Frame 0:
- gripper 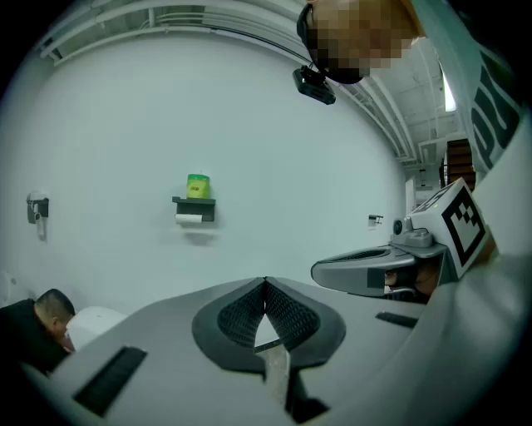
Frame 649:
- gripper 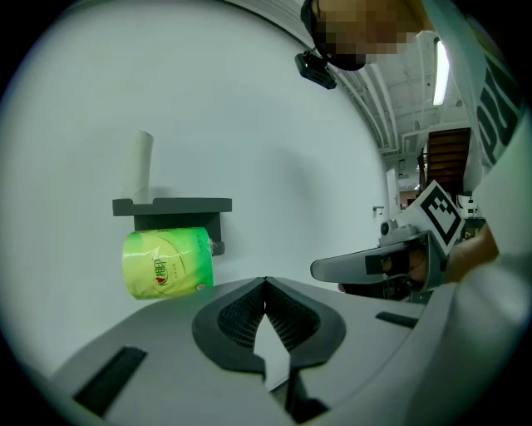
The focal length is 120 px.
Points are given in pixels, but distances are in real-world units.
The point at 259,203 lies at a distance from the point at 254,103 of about 0.305 m.
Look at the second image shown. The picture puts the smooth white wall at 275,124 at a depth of 0.348 m.
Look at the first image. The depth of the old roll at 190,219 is 0.441 m.
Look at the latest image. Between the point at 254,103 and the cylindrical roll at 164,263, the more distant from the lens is the point at 254,103.
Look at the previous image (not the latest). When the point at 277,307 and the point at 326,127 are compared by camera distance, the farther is the point at 326,127.
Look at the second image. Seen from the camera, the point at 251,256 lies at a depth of 0.305 m.
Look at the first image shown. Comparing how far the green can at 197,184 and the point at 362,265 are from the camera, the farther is the green can at 197,184.
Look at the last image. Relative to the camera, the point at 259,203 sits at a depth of 0.318 m.
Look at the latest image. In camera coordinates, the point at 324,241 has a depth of 0.497 m.
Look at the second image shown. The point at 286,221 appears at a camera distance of 0.371 m.
